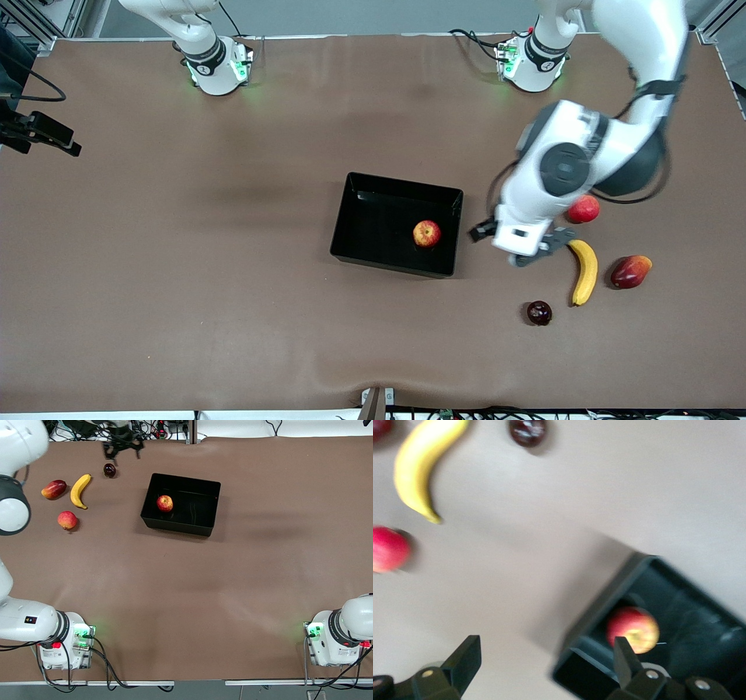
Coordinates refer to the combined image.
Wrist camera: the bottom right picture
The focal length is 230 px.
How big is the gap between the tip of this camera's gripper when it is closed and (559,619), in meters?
0.269

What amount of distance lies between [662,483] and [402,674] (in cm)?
65.1

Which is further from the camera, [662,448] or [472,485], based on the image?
[472,485]

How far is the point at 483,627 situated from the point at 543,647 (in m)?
0.126

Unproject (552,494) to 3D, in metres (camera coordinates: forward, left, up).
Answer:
(0.381, 0.015, 0.115)

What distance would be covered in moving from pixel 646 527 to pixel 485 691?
1.538ft

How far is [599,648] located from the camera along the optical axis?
43.4cm

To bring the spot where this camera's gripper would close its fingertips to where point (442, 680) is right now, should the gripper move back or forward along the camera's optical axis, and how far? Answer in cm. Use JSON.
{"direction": "back", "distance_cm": 6.5}

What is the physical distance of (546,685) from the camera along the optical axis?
0.466 metres

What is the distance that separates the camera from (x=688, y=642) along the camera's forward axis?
411 mm

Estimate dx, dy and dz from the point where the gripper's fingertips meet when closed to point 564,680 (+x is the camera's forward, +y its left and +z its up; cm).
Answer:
(19.4, -1.6, -12.5)

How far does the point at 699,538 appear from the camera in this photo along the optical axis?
371 mm

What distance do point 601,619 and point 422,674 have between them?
350 mm

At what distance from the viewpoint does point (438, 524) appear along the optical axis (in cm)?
41.3

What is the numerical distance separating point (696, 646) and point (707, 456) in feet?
1.060

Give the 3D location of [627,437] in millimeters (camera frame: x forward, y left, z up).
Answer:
(350, -103, 195)

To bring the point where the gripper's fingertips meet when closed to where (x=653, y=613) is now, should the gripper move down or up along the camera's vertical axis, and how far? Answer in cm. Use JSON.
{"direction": "down", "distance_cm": 3.1}

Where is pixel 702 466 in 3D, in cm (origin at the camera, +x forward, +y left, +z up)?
(34.8, -21.9, 14.9)

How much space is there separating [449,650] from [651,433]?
551 mm

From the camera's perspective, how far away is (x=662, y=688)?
96 mm

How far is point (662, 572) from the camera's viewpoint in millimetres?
388

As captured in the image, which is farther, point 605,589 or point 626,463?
point 605,589

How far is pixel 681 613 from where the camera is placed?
0.400 meters

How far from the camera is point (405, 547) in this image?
40.5cm
